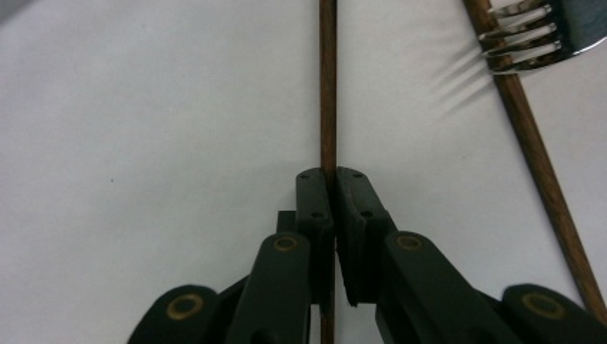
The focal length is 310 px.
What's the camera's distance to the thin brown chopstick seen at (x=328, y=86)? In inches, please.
Roughly 4.4 in from the viewpoint.

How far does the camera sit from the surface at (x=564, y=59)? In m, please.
About 0.110 m.

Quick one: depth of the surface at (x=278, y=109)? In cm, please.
11.2 cm, roughly.

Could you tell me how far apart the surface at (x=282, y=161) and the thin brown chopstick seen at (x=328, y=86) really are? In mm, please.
roughly 31 mm

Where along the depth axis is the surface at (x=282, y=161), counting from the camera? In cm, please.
It's 11.3 cm away.

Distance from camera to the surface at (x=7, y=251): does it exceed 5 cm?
yep

